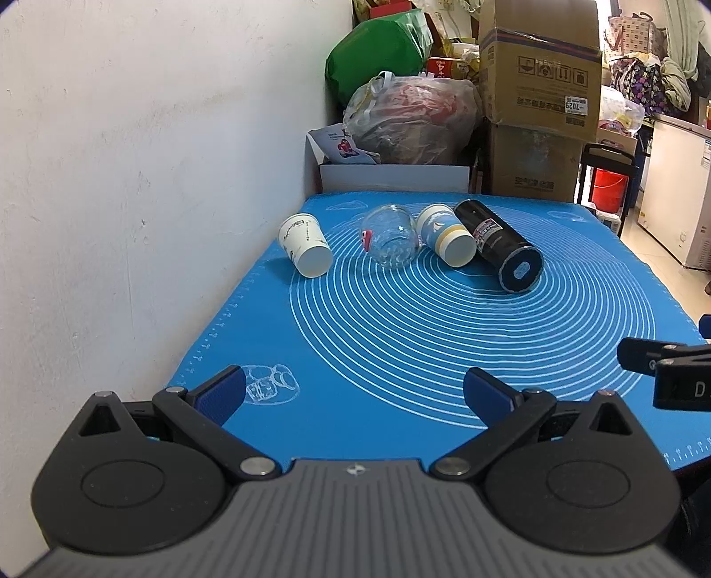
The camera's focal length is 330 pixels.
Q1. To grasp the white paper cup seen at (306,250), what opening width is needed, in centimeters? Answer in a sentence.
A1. A grasp on the white paper cup seen at (306,250) requires a jaw opening of about 5.5 centimeters.

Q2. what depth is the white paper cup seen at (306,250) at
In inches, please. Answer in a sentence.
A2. Along the camera's viewing axis, the white paper cup seen at (306,250) is 16.5 inches out.

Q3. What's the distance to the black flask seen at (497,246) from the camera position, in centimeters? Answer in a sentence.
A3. Relative to the camera, the black flask seen at (497,246) sits at a depth of 38.5 centimeters.

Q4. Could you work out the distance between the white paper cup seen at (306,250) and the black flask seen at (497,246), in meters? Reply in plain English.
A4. Straight-line distance, the white paper cup seen at (306,250) to the black flask seen at (497,246): 0.242 meters.

